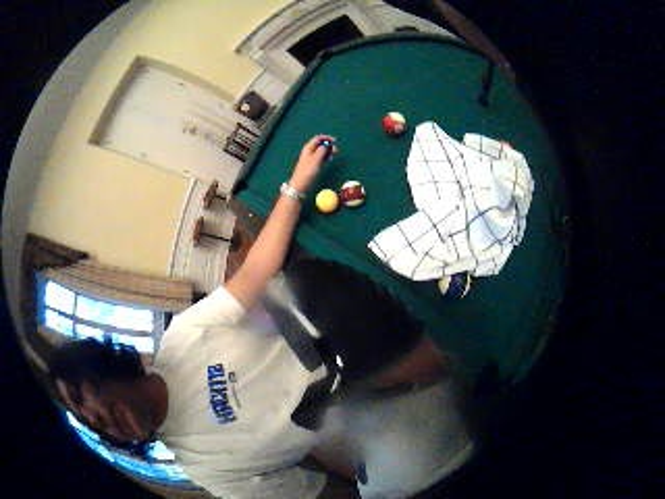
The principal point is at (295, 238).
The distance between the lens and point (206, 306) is 0.374 metres.
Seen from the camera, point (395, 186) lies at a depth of 0.297 metres.
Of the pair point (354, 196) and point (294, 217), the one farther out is point (294, 217).
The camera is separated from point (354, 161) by 0.378 metres.
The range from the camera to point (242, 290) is 0.408 metres.
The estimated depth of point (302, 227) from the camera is 0.431 metres.
